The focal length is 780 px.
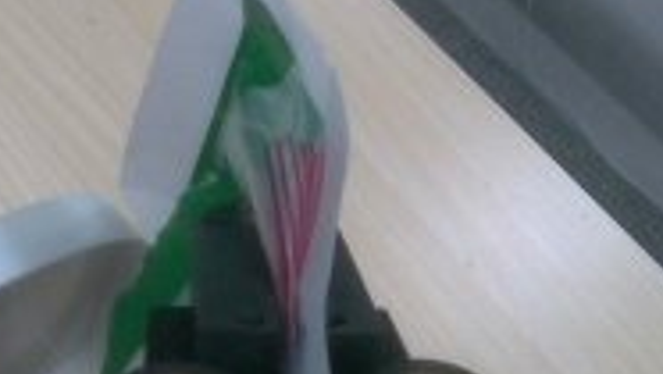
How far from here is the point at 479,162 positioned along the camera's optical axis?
46.4cm

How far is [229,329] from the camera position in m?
0.079

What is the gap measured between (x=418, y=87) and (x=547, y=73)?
4.241 ft

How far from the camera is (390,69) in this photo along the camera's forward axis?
48.1cm

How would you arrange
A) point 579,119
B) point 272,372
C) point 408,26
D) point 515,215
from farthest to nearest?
point 579,119 → point 408,26 → point 515,215 → point 272,372

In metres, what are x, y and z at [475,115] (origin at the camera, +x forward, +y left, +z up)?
(0.488, -0.083, 0.042)

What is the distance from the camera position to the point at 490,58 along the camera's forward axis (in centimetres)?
165.6

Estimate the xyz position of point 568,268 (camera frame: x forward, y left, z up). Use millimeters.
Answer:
(441, -122, -44)

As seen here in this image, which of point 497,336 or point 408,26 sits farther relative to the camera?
point 408,26

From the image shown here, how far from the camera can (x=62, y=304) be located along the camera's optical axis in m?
0.119

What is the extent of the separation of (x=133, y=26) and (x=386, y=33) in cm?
16.6

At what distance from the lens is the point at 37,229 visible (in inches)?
4.50

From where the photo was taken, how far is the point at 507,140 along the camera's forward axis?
48.6 centimetres

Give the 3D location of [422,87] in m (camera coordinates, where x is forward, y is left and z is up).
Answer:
(0.484, -0.051, 0.059)

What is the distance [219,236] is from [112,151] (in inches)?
10.81

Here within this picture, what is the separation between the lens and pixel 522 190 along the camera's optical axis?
464 mm

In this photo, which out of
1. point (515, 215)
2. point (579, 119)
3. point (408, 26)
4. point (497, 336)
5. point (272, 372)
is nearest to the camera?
point (272, 372)

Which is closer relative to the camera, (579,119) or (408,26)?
(408,26)

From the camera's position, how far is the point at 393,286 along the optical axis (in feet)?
1.250

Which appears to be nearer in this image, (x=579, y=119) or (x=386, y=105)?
(x=386, y=105)

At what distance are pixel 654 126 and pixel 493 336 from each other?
4.876 feet

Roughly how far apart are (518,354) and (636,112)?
1.479 metres

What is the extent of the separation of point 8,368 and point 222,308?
8.1 cm
